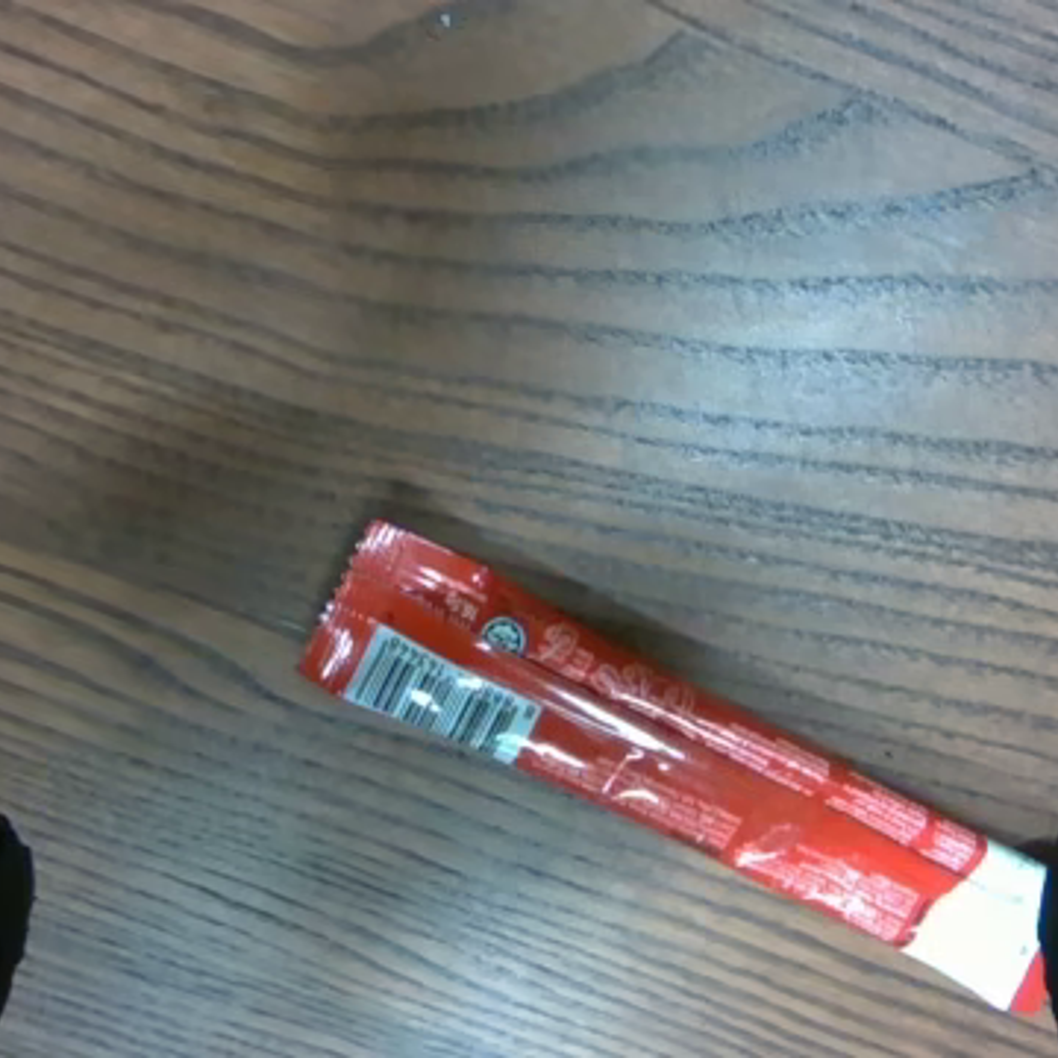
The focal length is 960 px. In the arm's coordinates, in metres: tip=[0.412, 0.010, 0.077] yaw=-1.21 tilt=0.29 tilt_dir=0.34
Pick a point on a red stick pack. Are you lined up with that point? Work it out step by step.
Red stick pack: at (442, 648)
Spot straight below the gripper: (513, 655)
Error right in the image ≈ -0.012 m
Error up in the image ≈ 0.001 m
Image right, in the arm's axes = (cos(yaw), sin(yaw)) = (cos(-1.21), sin(-1.21)) = (0.353, -0.936)
Image up, in the arm's axes = (-sin(yaw), cos(yaw)) = (0.936, 0.353)
Move = error right * image right + error up * image up = -0.012 * (0.353, -0.936) + 0.001 * (0.936, 0.353) = (-0.003, 0.012) m
Target = tip + move = (0.412, 0.010) + (-0.003, 0.012) = (0.409, 0.022) m
Length of the move = sqrt((-0.003)^2 + 0.012^2) = 0.012 m
Lined up (within 0.02 m)? 0.012 < 0.02, so yes
